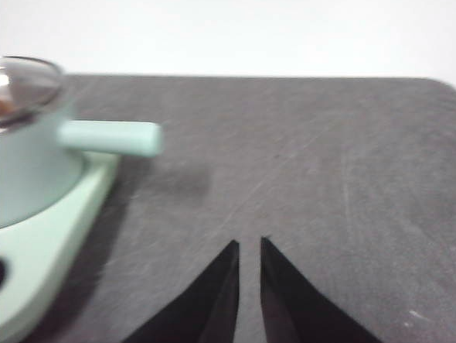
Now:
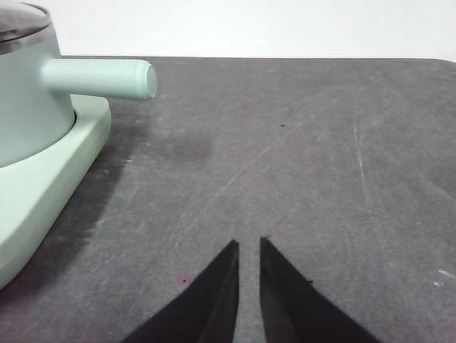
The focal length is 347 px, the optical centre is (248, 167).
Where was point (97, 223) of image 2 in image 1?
[106, 265]
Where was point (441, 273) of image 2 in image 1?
[411, 314]
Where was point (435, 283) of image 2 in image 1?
[405, 324]
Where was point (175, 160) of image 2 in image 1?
[176, 196]
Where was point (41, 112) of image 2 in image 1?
[56, 168]
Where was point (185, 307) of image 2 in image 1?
on the gripper
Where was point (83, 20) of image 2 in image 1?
[85, 42]
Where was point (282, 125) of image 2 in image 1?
[276, 156]
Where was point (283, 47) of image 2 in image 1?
[278, 67]
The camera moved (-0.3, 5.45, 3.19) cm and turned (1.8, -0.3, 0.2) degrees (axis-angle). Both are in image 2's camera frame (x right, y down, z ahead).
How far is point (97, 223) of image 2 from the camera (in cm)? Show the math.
In image 1: (106, 265)
Lens distortion: small
Corrected for the turn = (106, 265) rotated by (-1.8, 0.3, -0.2) degrees = (107, 277)
Shift in y = 277 - 223 = 54 px
Pixels from centre = 277 - 167 = 110 px
Depth = (focal length * move down - pixels from centre * move ahead) / shift = (347 * 5.45 - 110 * 3.19) / 54 = (1891.15 - 350.9) / 54 = 1540.25 / 54 = 28.5 cm
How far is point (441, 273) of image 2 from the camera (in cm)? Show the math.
In image 1: (411, 314)
Lens distortion: small
Corrected for the turn = (411, 314) rotated by (-1.8, 0.3, -0.2) degrees = (416, 327)
Shift in y = 327 - 273 = 54 px
Pixels from centre = 327 - 167 = 160 px
Depth = (focal length * move down - pixels from centre * move ahead) / shift = (347 * 5.45 - 160 * 3.19) / 54 = (1891.15 - 510.4) / 54 = 1380.75 / 54 = 25.6 cm
